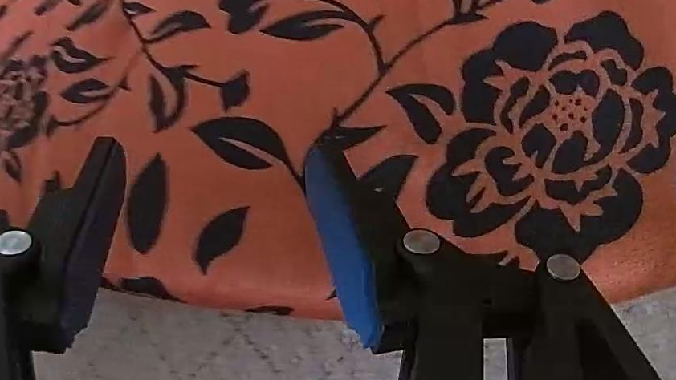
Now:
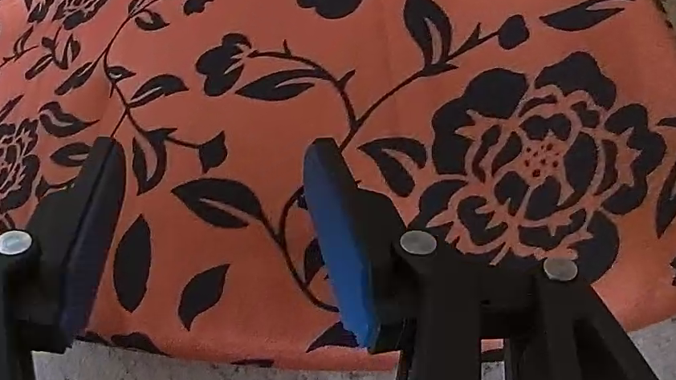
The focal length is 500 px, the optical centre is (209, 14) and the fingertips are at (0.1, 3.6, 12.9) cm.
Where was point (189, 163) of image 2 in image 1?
[209, 101]
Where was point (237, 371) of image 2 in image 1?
[250, 319]
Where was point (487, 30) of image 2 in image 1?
out of view
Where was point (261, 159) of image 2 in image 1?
[285, 99]
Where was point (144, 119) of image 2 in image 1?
[163, 55]
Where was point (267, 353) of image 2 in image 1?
[285, 300]
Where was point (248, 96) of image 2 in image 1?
[273, 35]
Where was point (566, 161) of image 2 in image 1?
[594, 117]
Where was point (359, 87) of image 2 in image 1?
[387, 31]
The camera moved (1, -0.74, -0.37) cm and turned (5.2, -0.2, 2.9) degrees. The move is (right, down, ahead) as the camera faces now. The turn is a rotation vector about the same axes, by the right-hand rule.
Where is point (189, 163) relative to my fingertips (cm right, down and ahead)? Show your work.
Match in image 1: (209, 101)
Lens distortion: too large to triangulate
Depth by eye ~ 17.1 cm
Right of the camera ~ -0.7 cm
Down from the camera ~ 5.3 cm
From the fingertips = (right, down, depth) - fingertips = (-0.7, 5.3, 17.1) - (0.1, 3.6, 12.9) = (-0.8, 1.7, 4.2) cm
Between the fingers? no
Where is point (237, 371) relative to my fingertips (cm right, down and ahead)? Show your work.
Match in image 1: (250, 319)
Lens distortion: too large to triangulate
Depth by eye ~ 14.2 cm
Right of the camera ~ 1.0 cm
Down from the camera ~ 12.5 cm
From the fingertips = (right, down, depth) - fingertips = (1.0, 12.5, 14.2) - (0.1, 3.6, 12.9) = (0.9, 8.9, 1.3) cm
Between the fingers? no
